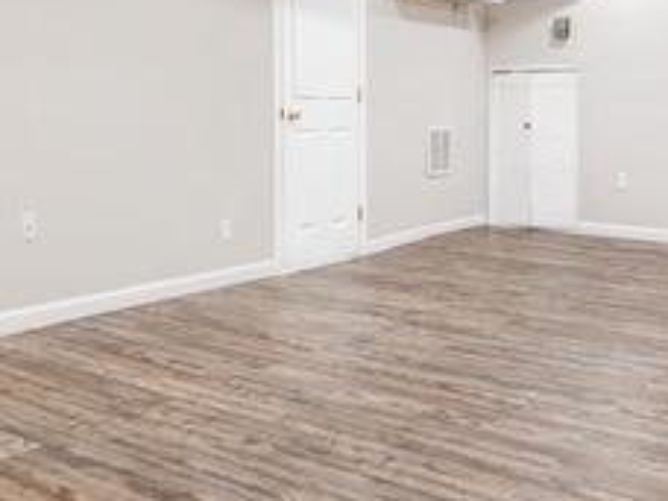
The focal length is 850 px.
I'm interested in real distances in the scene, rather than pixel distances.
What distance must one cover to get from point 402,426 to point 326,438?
27 cm

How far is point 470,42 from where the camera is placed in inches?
287

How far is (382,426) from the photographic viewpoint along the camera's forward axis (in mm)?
2964

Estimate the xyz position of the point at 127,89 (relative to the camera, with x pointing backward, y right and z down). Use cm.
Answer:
(-450, -110, -87)

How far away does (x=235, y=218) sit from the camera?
523 cm

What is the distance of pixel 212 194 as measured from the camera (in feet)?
16.6

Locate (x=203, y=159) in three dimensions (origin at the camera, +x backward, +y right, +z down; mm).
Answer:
(-4960, -753, -550)

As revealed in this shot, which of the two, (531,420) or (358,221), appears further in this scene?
(358,221)

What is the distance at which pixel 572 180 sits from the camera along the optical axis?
7.15 m

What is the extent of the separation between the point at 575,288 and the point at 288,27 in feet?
7.89

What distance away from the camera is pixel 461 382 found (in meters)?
3.41

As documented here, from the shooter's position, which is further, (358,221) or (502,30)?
(502,30)

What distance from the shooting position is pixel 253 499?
2.46 meters

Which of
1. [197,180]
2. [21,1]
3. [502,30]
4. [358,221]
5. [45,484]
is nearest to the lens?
[45,484]

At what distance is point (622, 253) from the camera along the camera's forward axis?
618 centimetres

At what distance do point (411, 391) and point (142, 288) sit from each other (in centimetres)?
198

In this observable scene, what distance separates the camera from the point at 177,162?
15.8ft

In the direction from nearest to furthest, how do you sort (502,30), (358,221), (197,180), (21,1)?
(21,1) → (197,180) → (358,221) → (502,30)

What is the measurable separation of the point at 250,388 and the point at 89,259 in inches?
60.3

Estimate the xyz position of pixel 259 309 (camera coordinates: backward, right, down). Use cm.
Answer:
(-464, -39, 28)

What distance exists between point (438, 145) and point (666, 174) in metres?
1.84

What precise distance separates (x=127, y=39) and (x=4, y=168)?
37.3 inches

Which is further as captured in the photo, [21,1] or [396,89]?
[396,89]
